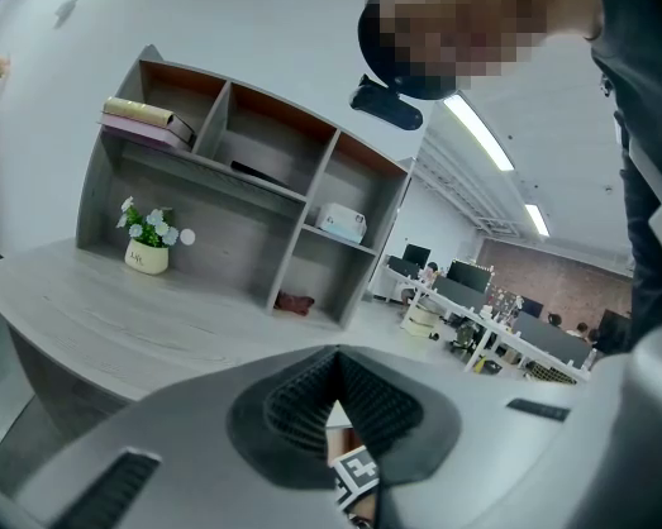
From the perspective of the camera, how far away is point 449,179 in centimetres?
334.4

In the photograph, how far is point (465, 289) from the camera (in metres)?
2.146

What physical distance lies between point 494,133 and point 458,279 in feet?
6.046

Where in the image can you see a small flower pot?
[146,248]

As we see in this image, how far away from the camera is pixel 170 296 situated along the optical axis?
1.252 ft

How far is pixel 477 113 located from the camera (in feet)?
3.713

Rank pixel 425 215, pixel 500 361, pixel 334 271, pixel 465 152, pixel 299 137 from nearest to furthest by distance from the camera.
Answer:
pixel 299 137 → pixel 334 271 → pixel 465 152 → pixel 500 361 → pixel 425 215

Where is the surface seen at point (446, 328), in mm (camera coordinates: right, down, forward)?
(2446, 1391, 3611)

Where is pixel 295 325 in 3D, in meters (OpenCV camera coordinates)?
(-0.098, 0.171, 0.515)

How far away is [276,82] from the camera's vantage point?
428 mm

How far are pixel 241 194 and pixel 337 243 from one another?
0.344 m

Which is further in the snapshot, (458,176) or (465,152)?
(458,176)

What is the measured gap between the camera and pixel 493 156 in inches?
60.13

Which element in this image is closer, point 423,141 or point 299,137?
point 299,137

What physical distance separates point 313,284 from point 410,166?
50.5 centimetres

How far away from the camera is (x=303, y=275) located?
64.0 cm

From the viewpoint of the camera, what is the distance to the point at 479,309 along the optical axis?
6.224 feet

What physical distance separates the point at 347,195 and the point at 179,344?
1.965 ft
